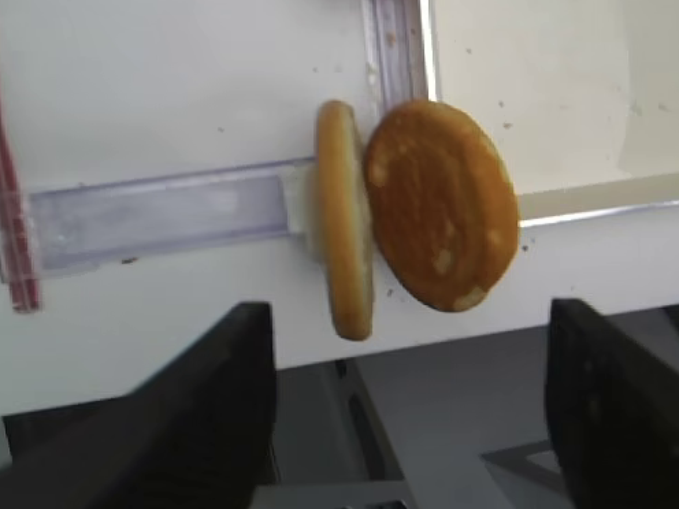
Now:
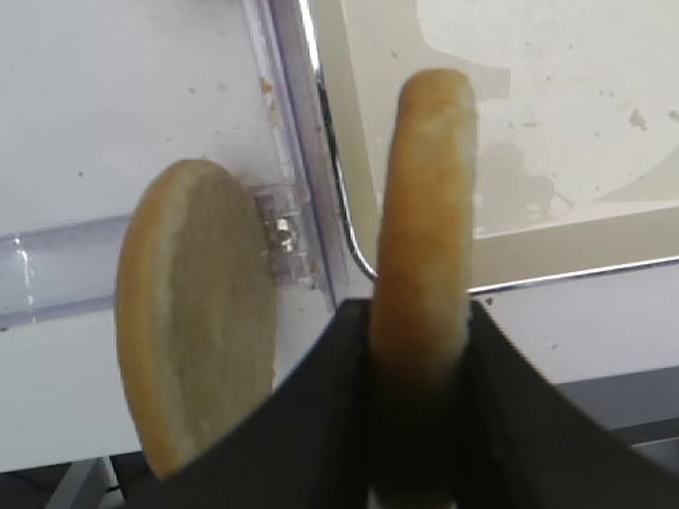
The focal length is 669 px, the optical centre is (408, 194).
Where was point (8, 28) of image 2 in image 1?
[183, 10]
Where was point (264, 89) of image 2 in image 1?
[369, 72]
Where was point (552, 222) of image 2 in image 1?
[573, 187]
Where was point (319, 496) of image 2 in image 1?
on the gripper
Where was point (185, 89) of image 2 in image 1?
[310, 67]
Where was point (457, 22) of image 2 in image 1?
[513, 30]
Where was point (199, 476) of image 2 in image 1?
on the gripper
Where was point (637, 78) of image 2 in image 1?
[634, 80]
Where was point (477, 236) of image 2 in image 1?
[518, 195]
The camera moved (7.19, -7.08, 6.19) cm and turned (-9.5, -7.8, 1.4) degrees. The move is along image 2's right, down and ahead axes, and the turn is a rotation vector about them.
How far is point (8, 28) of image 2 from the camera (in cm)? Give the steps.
Match in image 1: (183, 10)
Lens distortion: small
With the camera's turn undone = (183, 10) rotated by (9.5, 7.8, -1.4) degrees = (265, -102)
Disparity in x = 265 − 8 = 257 px
Pixels from centre = 265 − 408 = -143 px
Depth = (focal length × move right − pixels from centre × move ahead) / disparity = (669 × 7.19 − (-143) × 6.19) / 257 = (4810.11 − (-885.17)) / 257 = 5695.28 / 257 = 22.2 cm
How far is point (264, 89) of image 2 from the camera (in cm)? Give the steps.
Match in image 1: (369, 72)
Lens distortion: small
With the camera's turn undone = (369, 72) rotated by (9.5, 7.8, -1.4) degrees = (456, -48)
Disparity in x = 456 − 264 = 192 px
Pixels from centre = 456 − 408 = 48 px
Depth = (focal length × move right − pixels from centre × move ahead) / disparity = (669 × 7.19 − 48 × 6.19) / 192 = (4810.11 − 297.12) / 192 = 4512.99 / 192 = 23.5 cm
